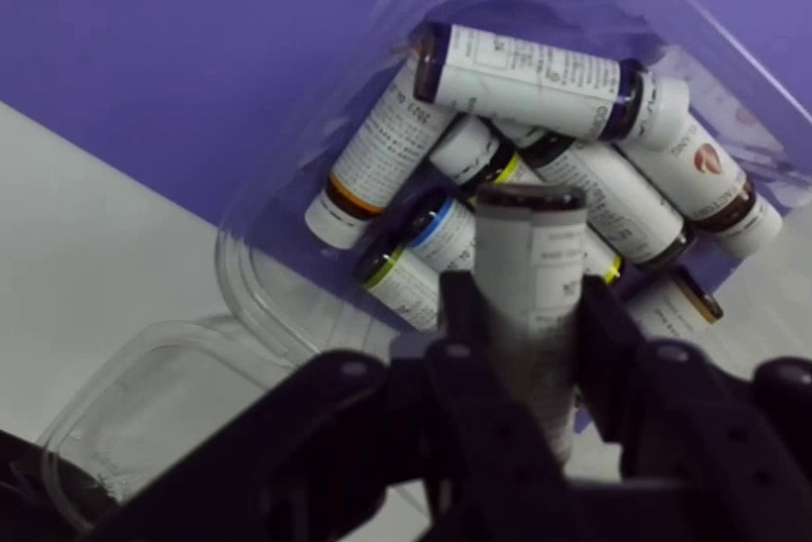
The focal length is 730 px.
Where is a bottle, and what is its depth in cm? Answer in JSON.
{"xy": [577, 94], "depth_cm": 20.4}
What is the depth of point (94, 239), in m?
0.29
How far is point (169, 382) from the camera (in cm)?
31.1
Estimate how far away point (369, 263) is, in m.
0.26
